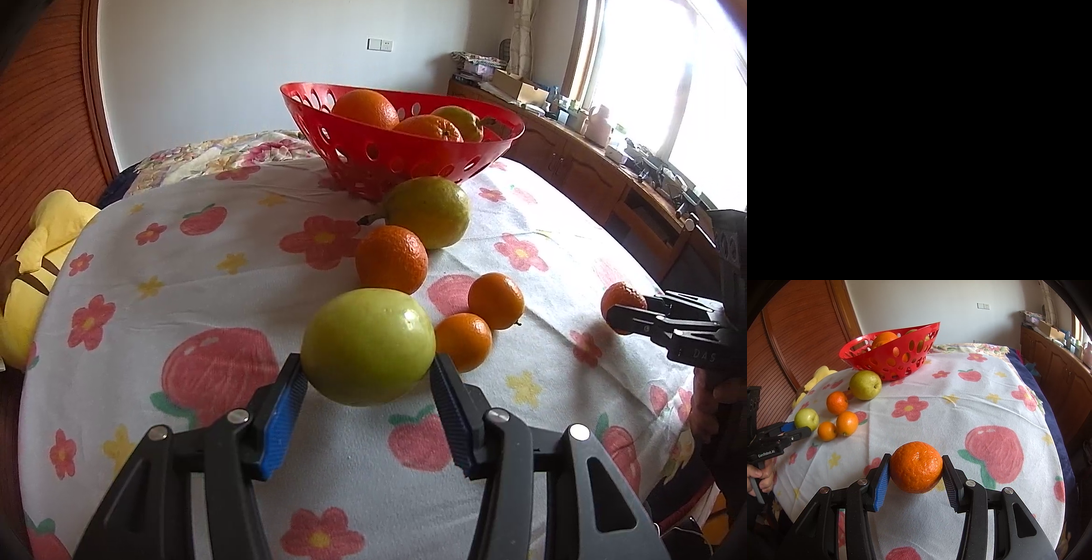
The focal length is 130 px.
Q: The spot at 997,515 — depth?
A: 0.056 meters
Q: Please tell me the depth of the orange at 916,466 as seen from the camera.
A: 0.094 meters
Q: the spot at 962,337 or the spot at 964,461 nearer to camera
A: the spot at 964,461
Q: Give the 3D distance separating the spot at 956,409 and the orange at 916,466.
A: 0.117 meters
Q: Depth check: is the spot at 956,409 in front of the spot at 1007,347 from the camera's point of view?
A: yes
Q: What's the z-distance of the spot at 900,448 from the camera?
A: 0.108 meters
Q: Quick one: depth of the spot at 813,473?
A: 0.151 meters
